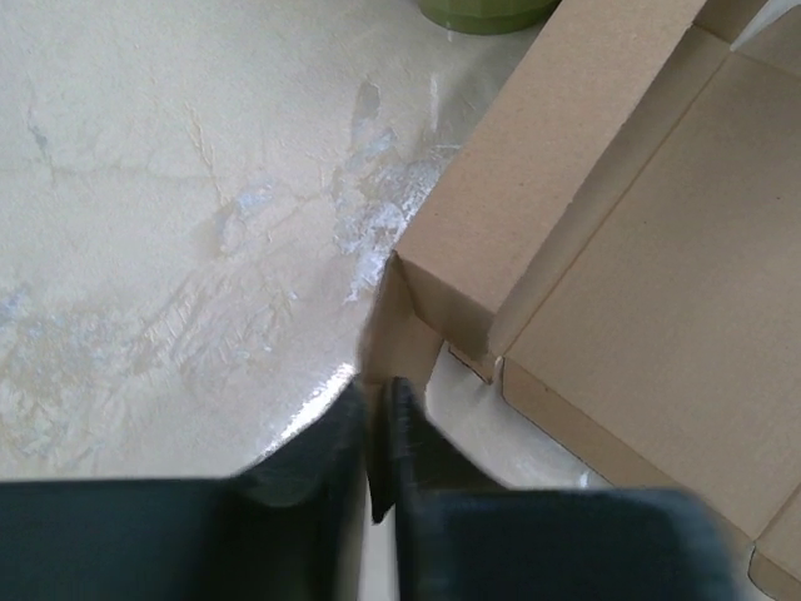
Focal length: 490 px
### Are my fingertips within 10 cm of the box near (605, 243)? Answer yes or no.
no

